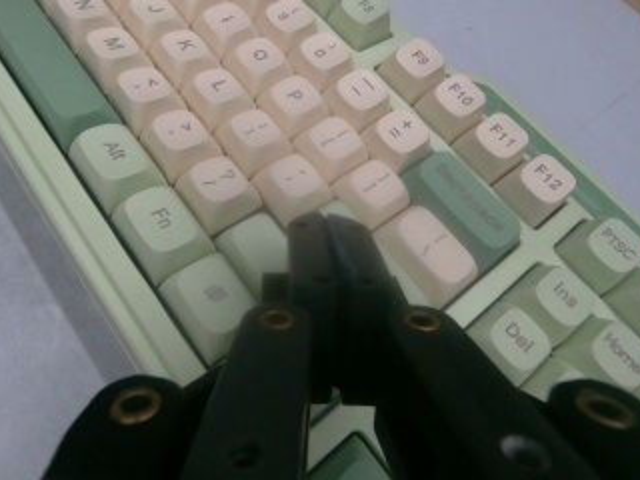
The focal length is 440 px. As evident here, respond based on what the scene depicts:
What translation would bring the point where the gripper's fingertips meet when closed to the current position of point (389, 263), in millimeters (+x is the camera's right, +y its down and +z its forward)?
(18, 0, 6)

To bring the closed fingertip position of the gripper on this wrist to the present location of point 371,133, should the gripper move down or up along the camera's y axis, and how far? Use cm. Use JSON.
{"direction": "up", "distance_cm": 3.9}

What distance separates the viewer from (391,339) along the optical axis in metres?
0.070

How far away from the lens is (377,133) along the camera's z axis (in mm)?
133

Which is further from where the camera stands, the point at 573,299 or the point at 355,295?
the point at 573,299

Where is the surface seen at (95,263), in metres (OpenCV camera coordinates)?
(-0.055, 0.006, 0.103)

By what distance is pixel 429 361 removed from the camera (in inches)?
2.51

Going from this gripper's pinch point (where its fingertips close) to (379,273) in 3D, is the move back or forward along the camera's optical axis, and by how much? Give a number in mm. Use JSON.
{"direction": "back", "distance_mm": 31}

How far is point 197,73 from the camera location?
0.130 meters

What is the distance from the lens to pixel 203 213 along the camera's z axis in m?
0.110

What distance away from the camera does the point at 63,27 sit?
0.416 feet

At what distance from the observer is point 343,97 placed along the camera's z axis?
0.447ft

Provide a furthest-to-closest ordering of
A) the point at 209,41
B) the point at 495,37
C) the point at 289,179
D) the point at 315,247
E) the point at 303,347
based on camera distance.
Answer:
the point at 495,37 > the point at 209,41 > the point at 289,179 > the point at 315,247 > the point at 303,347

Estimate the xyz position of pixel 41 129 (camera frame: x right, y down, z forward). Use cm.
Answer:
(-7.7, -3.1, 11.4)

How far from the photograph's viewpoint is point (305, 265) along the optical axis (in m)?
0.082

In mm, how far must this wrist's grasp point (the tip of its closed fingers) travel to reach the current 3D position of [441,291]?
33

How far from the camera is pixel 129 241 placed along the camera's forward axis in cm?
10.5

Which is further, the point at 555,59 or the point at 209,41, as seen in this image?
the point at 555,59

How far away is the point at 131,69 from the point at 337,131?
0.208ft

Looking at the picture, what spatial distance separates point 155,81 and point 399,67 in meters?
0.079

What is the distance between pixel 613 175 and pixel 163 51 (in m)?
0.207

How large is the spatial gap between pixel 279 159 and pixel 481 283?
6.7cm

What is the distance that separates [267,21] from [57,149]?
79 millimetres

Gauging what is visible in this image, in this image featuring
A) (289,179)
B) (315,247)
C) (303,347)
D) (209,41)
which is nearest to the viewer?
(303,347)

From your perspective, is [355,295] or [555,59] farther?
[555,59]

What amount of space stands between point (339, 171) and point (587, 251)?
75 mm

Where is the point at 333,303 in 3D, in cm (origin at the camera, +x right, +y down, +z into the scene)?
(0.2, 1.1, 7.7)
